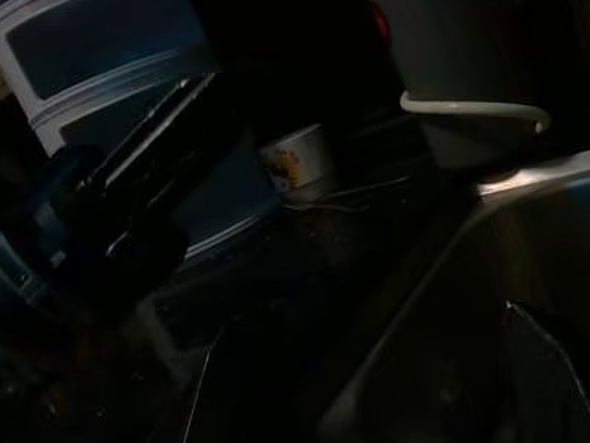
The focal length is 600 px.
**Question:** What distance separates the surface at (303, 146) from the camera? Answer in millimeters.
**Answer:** approx. 695 millimeters

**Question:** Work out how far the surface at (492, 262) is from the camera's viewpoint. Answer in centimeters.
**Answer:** approx. 50.0 centimeters

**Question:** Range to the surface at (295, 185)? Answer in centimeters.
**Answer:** approx. 70.8 centimeters

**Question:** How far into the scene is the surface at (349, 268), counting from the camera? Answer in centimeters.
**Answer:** approx. 43.2 centimeters

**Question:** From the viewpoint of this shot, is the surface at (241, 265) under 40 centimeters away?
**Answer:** no

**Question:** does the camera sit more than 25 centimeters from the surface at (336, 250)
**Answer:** yes

